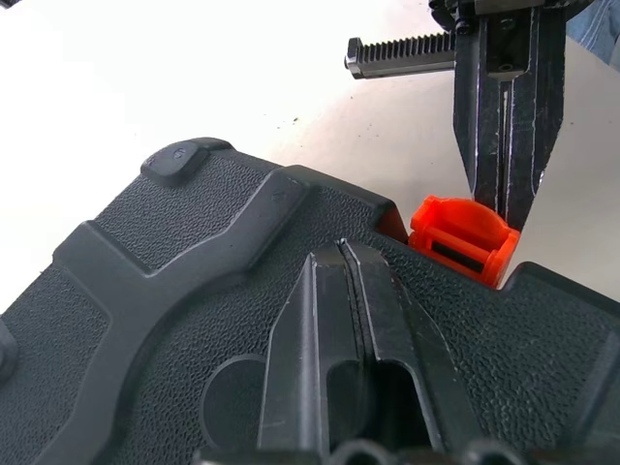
> If I'm looking through this camera, how far away is pixel 571,430? Round it.
7 cm
> If I'm looking through this camera, how far away is pixel 505,145? Round it.
11 cm
> Give an estimate of the distance between pixel 259,165 and pixel 505,145. Round it.
8 cm
> How much distance separates the camera from pixel 248,372? Round it.
9 cm
> nearer the camera? pixel 582,288 or pixel 259,165
pixel 582,288
> What's the spatial distance between pixel 84,266 and pixel 248,372? Round it.
7 cm
> Estimate how far from the lens pixel 501,187 is. Round it.
11 cm
> Quick check: how far is pixel 571,430 from pixel 501,187? Round it.
6 cm
